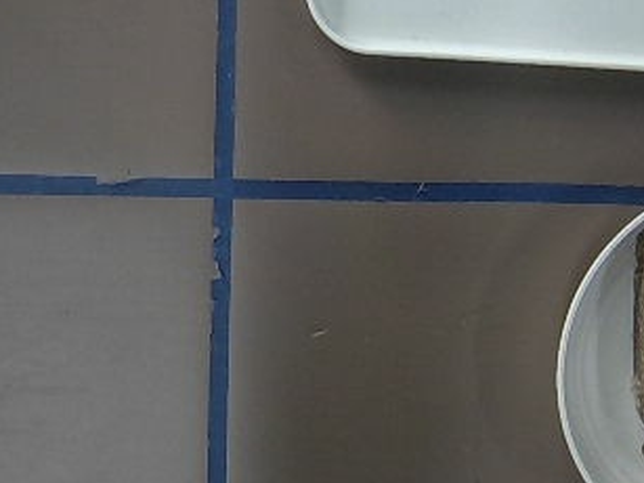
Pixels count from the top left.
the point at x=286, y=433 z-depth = 502 millimetres
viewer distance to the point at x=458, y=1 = 493 millimetres
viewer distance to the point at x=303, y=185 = 495 millimetres
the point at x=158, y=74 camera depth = 485 millimetres
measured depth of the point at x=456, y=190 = 502 millimetres
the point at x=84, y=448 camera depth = 493 millimetres
